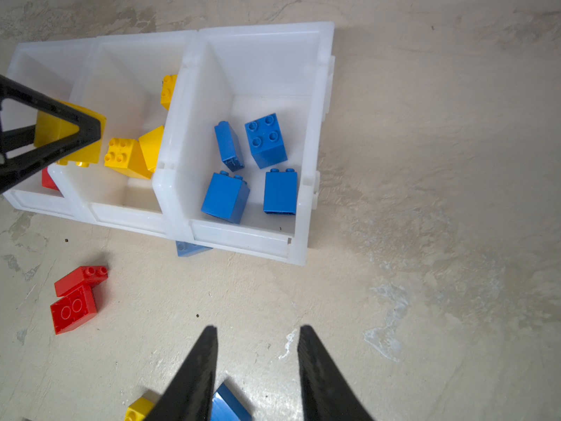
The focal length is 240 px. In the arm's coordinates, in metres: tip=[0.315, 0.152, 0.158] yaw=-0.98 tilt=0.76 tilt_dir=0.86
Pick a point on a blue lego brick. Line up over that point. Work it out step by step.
Blue lego brick: at (263, 130)
Going straight down, the gripper lands at: (292, 301)
Offset right in the image ≈ -0.017 m
Offset up in the image ≈ 0.147 m
Image right, in the arm's axes = (cos(yaw), sin(yaw)) = (cos(-0.98), sin(-0.98)) = (0.557, -0.830)
Image up, in the arm's axes = (-sin(yaw), cos(yaw)) = (0.830, 0.557)
Move = offset right * image right + offset up * image up = -0.017 * (0.557, -0.830) + 0.147 * (0.830, 0.557) = (0.113, 0.096) m
Target = tip + move = (0.315, 0.152) + (0.113, 0.096) = (0.428, 0.248) m
Distance to move = sqrt(0.113^2 + 0.096^2) = 0.148 m
Lined up to begin with (within 0.02 m)? 0.148 >= 0.02, so no
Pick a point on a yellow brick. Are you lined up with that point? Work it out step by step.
Yellow brick: at (52, 129)
Going straight down, the gripper lands at: (292, 301)
Offset right in the image ≈ -0.161 m
Offset up in the image ≈ 0.124 m
Image right, in the arm's axes = (cos(yaw), sin(yaw)) = (cos(-0.98), sin(-0.98)) = (0.557, -0.830)
Image up, in the arm's axes = (-sin(yaw), cos(yaw)) = (0.830, 0.557)
Move = offset right * image right + offset up * image up = -0.161 * (0.557, -0.830) + 0.124 * (0.830, 0.557) = (0.013, 0.203) m
Target = tip + move = (0.315, 0.152) + (0.013, 0.203) = (0.328, 0.355) m
Distance to move = sqrt(0.013^2 + 0.203^2) = 0.203 m
Lined up (within 0.02 m)? 0.203 >= 0.02, so no
